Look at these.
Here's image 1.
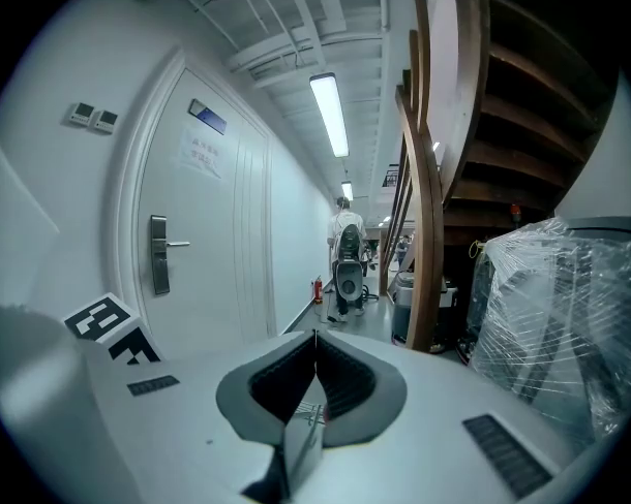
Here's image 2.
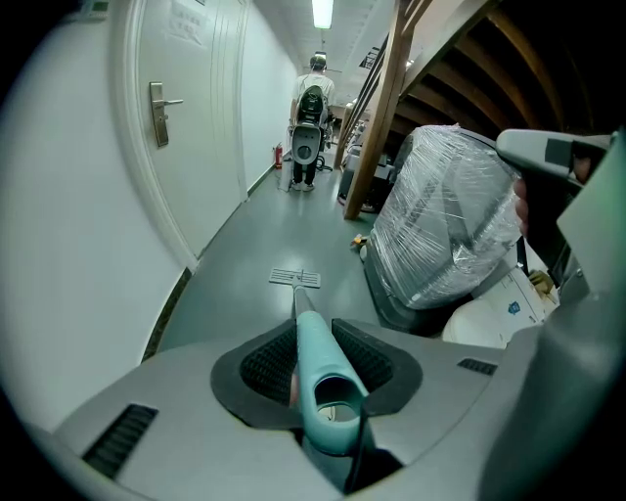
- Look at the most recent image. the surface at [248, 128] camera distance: 1.5 meters
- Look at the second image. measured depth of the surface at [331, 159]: 4.0 meters
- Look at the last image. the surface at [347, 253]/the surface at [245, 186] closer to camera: The surface at [347, 253]
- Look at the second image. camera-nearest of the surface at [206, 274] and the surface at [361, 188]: The surface at [206, 274]
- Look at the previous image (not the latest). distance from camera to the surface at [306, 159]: 2.7 meters
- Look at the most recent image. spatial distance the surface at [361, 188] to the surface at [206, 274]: 1.8 meters
